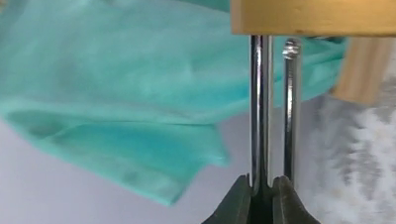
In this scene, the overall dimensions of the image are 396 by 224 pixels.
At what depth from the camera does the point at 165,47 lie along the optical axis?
1.664ft

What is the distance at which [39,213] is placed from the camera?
2.141 ft

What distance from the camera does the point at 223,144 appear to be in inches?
18.28

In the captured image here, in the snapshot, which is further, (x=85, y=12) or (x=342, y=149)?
(x=342, y=149)

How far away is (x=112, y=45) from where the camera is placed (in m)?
0.497

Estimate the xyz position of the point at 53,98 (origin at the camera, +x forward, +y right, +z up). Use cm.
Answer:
(45.0, -14.0, 1.3)

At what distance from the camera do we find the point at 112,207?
66.2cm

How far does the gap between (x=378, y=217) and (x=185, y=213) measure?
1.034 ft

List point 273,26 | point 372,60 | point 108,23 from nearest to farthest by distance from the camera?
point 273,26 < point 372,60 < point 108,23

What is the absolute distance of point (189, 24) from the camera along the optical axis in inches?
20.93

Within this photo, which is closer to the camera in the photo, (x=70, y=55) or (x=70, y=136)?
(x=70, y=136)

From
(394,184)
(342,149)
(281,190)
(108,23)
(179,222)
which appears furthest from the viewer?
(179,222)

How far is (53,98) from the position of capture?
450mm

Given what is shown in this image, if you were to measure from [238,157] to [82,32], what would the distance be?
11.48 inches

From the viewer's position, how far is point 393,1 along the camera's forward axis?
0.076 m

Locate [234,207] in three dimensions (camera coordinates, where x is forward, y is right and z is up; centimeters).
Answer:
(10.8, 1.0, -2.4)

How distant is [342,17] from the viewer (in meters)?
0.085

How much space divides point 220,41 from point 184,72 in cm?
6.4

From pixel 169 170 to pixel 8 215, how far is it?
323 millimetres

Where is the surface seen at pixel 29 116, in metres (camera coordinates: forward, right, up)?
(0.436, -0.157, -0.005)

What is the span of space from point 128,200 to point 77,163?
256 millimetres

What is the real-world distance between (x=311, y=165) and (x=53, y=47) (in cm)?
40.5
